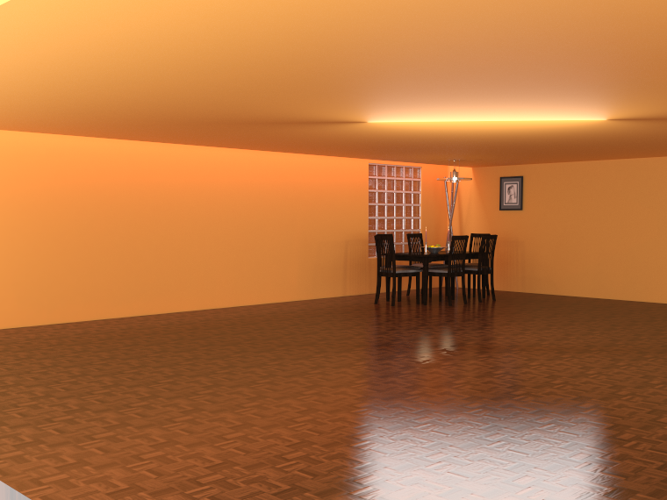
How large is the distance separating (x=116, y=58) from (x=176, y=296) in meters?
4.85

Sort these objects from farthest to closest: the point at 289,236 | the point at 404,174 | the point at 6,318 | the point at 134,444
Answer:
1. the point at 404,174
2. the point at 289,236
3. the point at 6,318
4. the point at 134,444

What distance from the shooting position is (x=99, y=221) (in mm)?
7599

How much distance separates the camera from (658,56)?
352cm

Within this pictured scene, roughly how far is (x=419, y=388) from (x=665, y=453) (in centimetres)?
156

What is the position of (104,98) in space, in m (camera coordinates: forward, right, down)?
(4.82, -1.40, -0.92)

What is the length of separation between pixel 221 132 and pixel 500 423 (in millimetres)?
3858

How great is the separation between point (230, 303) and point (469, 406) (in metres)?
5.02

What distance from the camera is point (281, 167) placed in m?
9.16

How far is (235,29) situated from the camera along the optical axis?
10.0 feet

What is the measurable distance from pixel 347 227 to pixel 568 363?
197 inches

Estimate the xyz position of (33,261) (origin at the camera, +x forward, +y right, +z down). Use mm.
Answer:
(7161, -2739, 111)

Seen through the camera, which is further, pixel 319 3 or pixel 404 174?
pixel 404 174

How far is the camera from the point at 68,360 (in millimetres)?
5429

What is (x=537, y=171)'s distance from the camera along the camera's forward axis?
10275mm

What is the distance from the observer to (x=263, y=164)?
898 cm

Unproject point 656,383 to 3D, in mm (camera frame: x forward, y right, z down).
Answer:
(4610, 1941, 803)

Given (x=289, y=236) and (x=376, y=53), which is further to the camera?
(x=289, y=236)

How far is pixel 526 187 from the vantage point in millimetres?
10404

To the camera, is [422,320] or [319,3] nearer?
[319,3]

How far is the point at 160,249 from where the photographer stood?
26.5 feet

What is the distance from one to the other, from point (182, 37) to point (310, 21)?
58 cm

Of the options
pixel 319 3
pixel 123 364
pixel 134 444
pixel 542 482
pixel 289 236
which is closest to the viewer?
pixel 319 3
